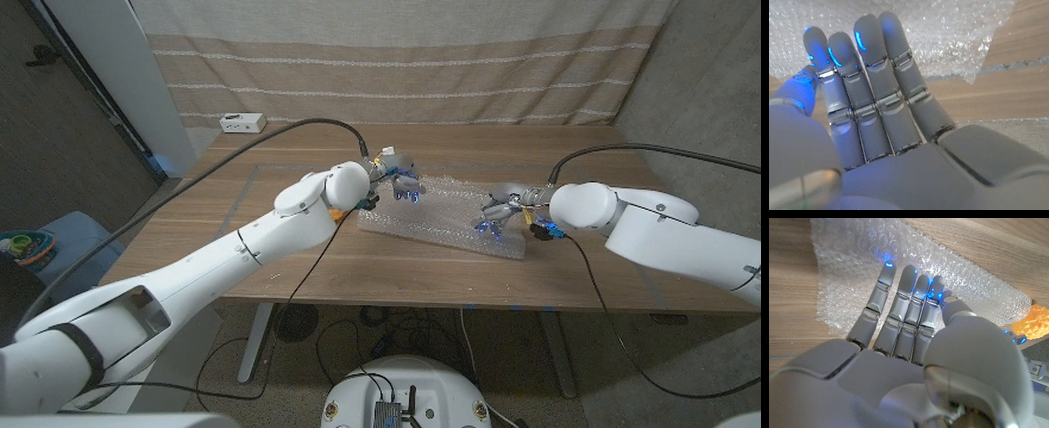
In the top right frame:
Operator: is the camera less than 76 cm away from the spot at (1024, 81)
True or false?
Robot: true
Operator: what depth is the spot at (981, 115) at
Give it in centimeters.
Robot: Around 57 cm.
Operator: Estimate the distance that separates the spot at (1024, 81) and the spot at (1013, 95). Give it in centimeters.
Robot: Estimated: 6 cm.
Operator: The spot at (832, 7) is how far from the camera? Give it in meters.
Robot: Roughly 0.21 m from the viewpoint.
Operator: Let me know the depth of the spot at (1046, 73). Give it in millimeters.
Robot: 369 mm or so.
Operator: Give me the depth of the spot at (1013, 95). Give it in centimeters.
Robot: 45 cm from the camera.
